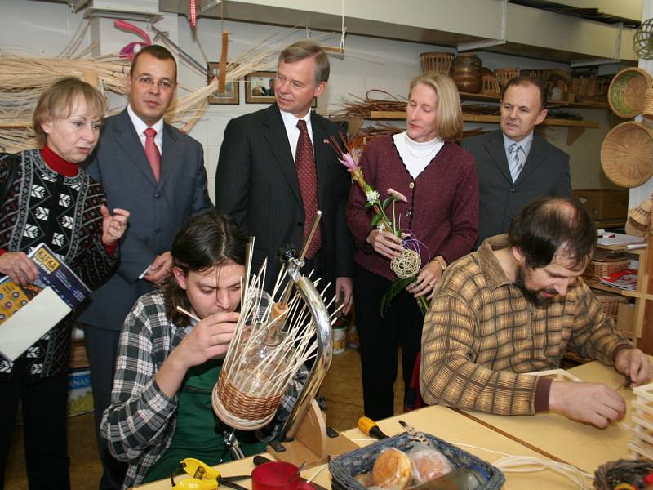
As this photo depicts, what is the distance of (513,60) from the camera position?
593 centimetres

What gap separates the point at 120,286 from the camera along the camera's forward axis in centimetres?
254

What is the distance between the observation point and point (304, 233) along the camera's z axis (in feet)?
8.83

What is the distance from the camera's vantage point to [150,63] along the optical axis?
2617 mm

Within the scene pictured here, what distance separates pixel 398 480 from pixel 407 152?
1.88 metres

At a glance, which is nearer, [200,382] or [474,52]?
[200,382]

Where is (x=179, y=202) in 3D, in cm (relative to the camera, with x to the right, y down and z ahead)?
(-66, -19, 266)

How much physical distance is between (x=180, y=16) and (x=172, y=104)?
627mm

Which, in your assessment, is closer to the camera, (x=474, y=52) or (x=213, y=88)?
(x=213, y=88)

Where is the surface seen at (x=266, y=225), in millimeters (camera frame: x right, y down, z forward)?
(-269, -86, 2660)

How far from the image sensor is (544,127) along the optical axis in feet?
20.2

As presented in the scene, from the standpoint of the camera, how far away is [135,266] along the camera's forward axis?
8.17 ft

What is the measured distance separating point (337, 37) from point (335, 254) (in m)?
2.35

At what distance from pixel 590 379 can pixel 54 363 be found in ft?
6.14

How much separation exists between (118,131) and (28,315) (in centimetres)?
91

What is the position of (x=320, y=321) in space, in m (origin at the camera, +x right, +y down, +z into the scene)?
(-0.01, 0.15, 1.20)

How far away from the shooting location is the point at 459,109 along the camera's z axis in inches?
108

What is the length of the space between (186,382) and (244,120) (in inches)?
55.6

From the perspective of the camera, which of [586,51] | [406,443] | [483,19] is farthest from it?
[586,51]

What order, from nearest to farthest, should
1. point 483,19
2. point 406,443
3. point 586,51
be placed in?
1. point 406,443
2. point 483,19
3. point 586,51

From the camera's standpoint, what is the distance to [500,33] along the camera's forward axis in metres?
4.92

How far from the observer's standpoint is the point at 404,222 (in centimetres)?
269

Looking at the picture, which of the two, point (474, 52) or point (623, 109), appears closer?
point (623, 109)
